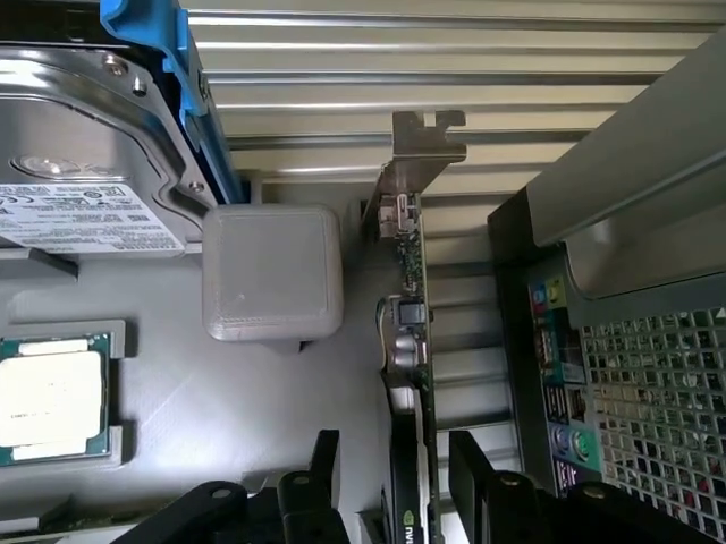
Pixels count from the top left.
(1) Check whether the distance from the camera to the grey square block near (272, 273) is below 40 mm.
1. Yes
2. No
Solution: 2.
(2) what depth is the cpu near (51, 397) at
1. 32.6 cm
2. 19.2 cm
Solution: 2.
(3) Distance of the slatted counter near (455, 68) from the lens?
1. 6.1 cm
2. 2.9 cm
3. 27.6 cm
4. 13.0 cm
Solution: 3.
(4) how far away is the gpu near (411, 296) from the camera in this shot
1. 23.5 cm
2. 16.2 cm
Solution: 2.
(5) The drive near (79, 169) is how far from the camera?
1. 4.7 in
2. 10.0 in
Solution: 1.
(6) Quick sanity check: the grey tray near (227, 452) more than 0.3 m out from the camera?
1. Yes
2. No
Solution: 2.
